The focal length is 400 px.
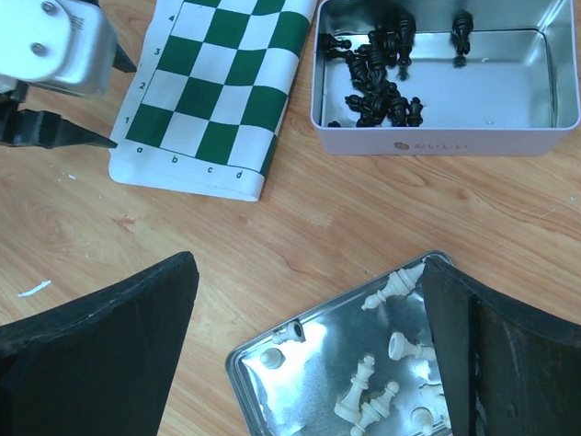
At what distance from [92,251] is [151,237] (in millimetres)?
57

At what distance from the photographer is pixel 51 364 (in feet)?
0.241

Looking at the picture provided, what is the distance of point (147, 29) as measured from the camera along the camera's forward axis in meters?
0.404

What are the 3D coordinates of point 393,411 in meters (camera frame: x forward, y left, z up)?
(0.279, -0.075, -0.140)

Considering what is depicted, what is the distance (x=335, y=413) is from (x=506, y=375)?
0.799 feet

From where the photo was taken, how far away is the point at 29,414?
68mm

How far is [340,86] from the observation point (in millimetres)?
346

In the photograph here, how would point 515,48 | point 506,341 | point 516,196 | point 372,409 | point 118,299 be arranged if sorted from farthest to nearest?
point 515,48, point 516,196, point 372,409, point 118,299, point 506,341

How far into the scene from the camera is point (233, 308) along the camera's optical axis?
329 mm

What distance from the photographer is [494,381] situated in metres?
0.081

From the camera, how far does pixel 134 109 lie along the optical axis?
0.387 metres

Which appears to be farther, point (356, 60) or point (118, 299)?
point (356, 60)

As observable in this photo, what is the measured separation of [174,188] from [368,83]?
193 millimetres

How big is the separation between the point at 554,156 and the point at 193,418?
1.165 ft

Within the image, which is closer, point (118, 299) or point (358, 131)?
point (118, 299)

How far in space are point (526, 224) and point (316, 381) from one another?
7.95 inches

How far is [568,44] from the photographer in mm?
271

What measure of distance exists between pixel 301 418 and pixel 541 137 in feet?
0.890

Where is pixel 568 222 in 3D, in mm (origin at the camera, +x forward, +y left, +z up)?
(285, -215, -3)

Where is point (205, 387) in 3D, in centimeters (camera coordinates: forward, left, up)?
(32.0, 6.7, -13.5)

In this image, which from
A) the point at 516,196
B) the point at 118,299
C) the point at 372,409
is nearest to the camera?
the point at 118,299

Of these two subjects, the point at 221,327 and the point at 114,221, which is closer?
the point at 221,327

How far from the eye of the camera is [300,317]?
0.310 metres
